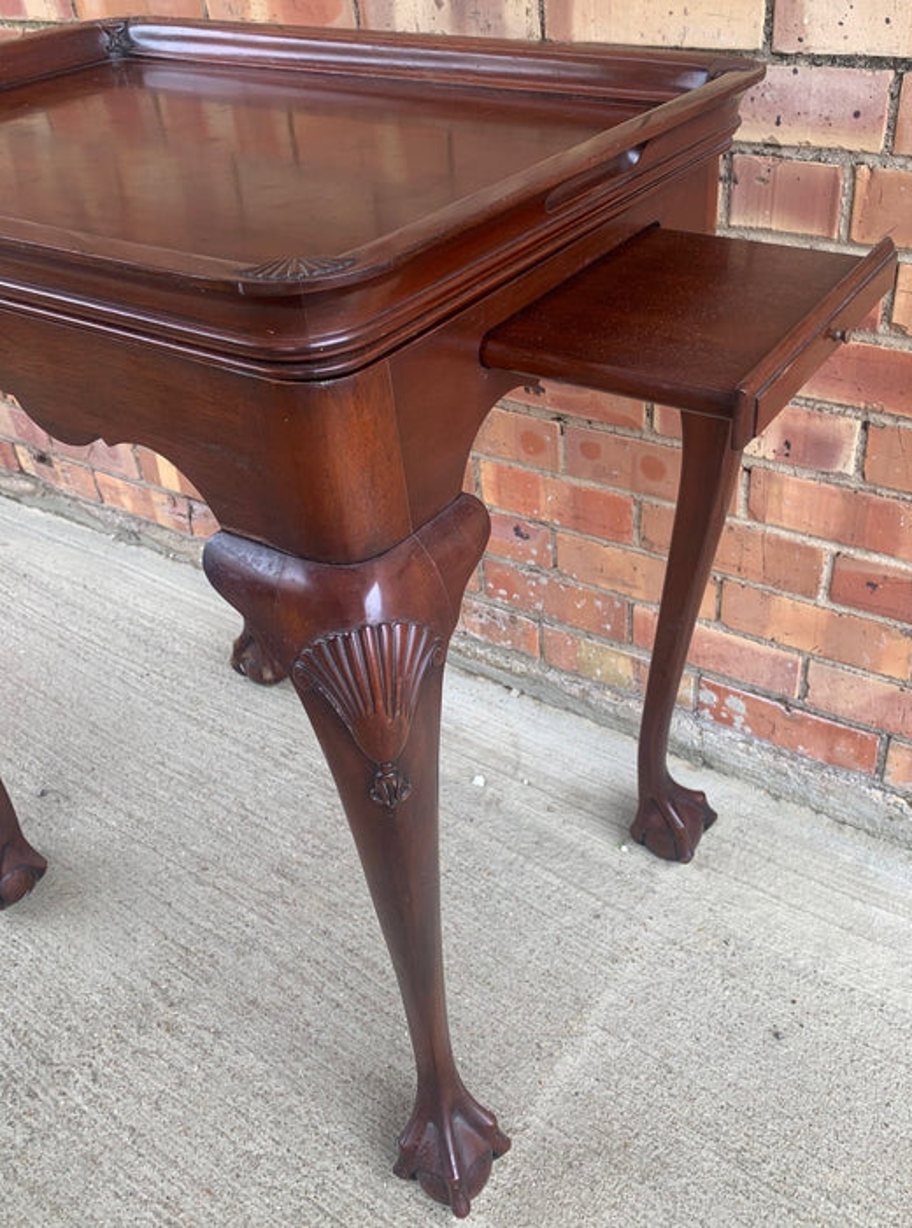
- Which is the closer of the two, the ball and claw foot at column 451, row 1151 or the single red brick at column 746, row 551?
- Pretty sure it's the ball and claw foot.
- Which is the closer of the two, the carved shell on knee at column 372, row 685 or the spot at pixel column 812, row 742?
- Pretty sure it's the carved shell on knee at column 372, row 685.
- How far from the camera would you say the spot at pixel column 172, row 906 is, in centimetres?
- Its depth is about 170.1 centimetres.
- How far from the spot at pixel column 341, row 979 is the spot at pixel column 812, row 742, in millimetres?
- About 538 millimetres apart.
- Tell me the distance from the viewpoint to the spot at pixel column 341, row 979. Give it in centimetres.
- That's 159.8 centimetres.
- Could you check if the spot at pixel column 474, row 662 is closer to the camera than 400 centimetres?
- Yes
